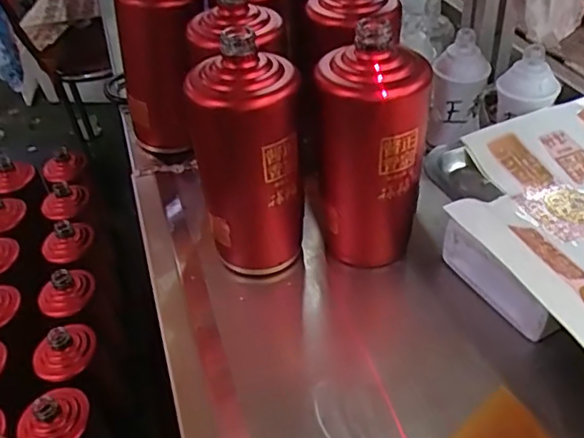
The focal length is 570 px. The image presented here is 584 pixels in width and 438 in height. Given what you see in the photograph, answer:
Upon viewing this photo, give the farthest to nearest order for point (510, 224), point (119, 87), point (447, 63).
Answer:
point (119, 87) > point (447, 63) > point (510, 224)

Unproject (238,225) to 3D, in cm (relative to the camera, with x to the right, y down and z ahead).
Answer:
(-4.4, 0.6, 47.7)

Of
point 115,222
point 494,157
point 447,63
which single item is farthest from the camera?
point 115,222

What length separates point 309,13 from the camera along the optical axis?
19.14 inches

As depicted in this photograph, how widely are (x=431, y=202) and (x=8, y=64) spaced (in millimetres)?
953

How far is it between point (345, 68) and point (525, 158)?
19.2cm

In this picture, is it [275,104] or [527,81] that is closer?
[275,104]

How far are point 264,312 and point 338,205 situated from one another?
0.104m

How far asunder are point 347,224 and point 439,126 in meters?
0.195

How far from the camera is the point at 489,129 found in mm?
512

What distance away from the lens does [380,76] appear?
0.384 meters

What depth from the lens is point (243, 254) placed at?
472mm

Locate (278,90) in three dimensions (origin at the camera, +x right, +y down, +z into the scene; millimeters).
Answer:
(-9, -87, 388)

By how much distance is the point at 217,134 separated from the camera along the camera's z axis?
1.378ft

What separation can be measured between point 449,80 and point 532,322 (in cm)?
25.6

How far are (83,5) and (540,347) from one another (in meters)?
1.332

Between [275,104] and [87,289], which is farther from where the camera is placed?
[87,289]

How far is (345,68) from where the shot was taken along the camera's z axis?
40.3 centimetres

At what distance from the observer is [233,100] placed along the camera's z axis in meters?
0.379

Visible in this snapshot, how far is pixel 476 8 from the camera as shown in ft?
1.811

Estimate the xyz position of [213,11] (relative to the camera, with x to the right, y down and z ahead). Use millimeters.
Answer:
(-64, -168, 465)

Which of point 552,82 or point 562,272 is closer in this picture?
point 562,272

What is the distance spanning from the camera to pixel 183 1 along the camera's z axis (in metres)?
0.520
